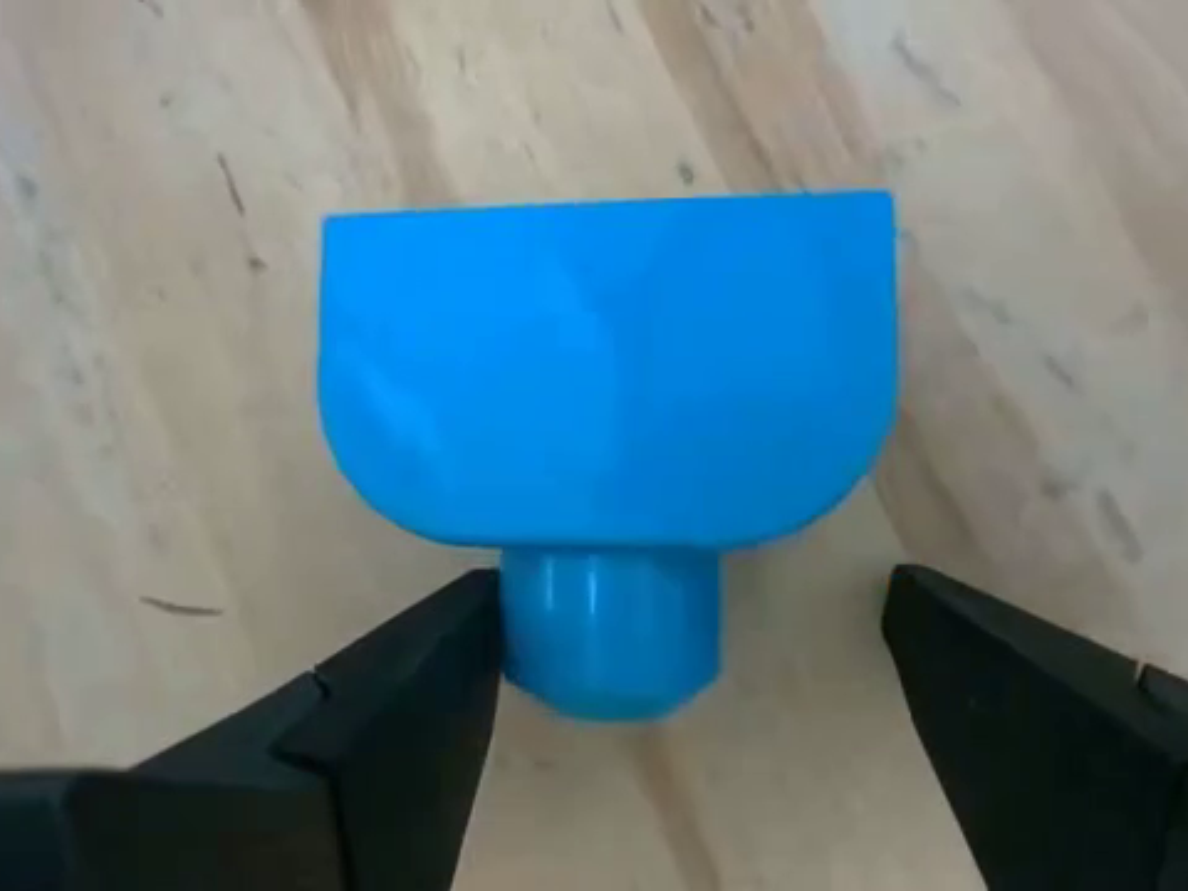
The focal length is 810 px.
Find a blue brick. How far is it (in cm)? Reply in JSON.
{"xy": [612, 372], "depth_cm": 8.3}
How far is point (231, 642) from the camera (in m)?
0.12
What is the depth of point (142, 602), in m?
0.12
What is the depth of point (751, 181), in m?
0.12
